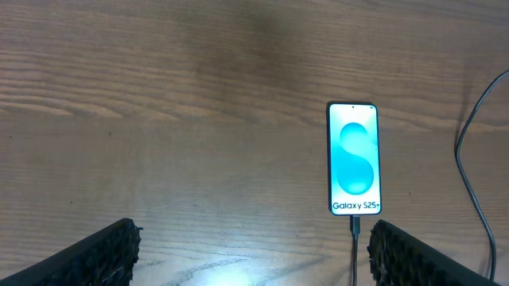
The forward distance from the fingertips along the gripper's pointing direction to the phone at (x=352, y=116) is 278 mm.
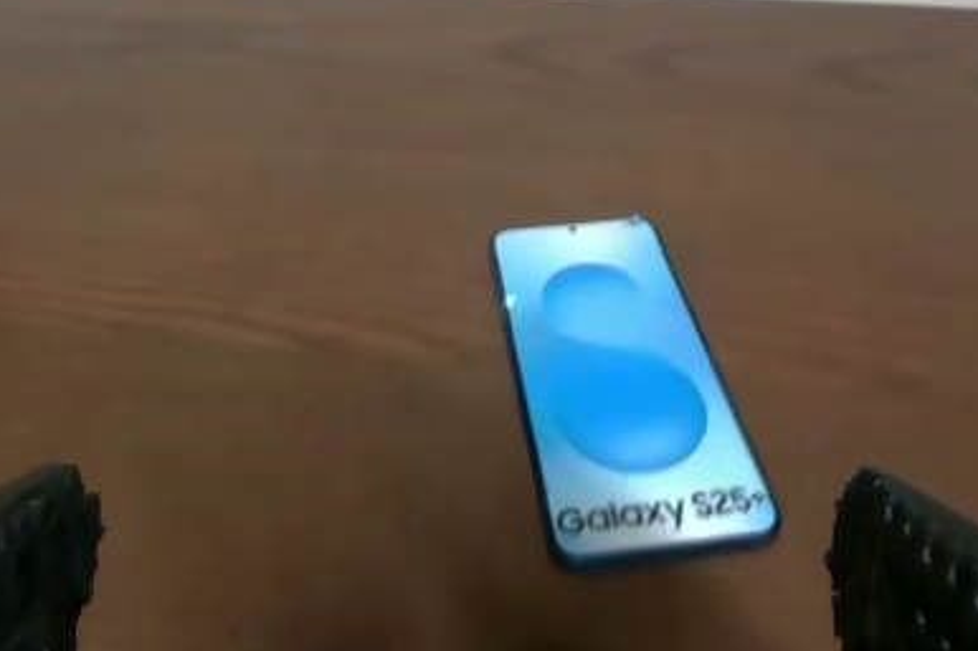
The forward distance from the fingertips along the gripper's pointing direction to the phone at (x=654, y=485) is 133 mm.
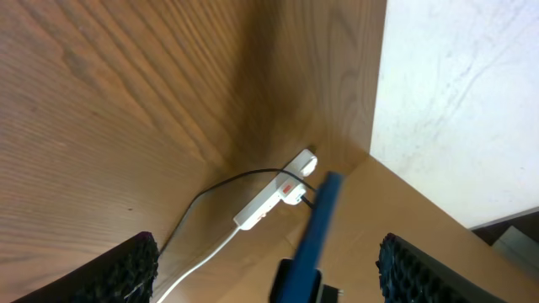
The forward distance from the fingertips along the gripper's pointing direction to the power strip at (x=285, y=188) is 363 mm.
